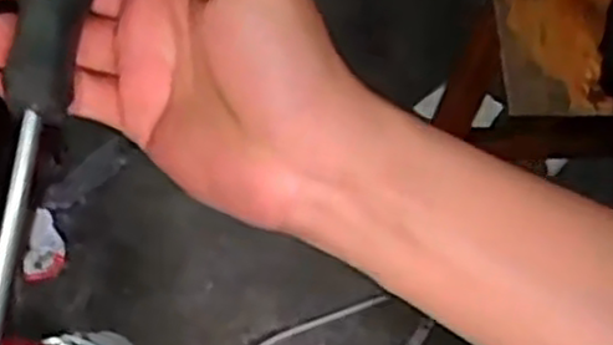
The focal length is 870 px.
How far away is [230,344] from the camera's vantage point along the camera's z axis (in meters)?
0.979

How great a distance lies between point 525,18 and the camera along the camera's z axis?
2.360ft

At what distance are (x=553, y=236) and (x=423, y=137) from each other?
58 mm

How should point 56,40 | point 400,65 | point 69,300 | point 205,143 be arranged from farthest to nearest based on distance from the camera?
point 400,65 → point 69,300 → point 205,143 → point 56,40

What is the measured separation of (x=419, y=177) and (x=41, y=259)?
0.840 m

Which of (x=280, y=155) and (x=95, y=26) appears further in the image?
(x=95, y=26)

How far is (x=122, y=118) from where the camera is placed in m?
0.344

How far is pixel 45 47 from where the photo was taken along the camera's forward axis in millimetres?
275

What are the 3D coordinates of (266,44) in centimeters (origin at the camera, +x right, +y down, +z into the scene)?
(-1.3, -4.1, 28.2)

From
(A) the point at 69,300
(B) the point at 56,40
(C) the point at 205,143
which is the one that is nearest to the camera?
(B) the point at 56,40

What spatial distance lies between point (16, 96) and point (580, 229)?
0.196m

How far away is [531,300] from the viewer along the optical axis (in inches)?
11.94

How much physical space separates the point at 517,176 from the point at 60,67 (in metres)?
0.163

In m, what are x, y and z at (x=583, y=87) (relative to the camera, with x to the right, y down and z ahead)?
(0.213, -0.065, 0.665)

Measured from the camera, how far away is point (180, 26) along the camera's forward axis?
1.055 feet

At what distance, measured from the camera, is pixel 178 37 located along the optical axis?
1.063ft

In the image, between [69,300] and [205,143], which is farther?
[69,300]

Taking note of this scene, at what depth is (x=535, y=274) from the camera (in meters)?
0.302

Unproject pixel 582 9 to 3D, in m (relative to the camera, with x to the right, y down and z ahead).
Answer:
(0.231, -0.136, 0.725)

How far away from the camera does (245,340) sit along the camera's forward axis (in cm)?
97.8

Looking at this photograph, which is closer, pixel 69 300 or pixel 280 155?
pixel 280 155

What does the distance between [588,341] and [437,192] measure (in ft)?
0.245
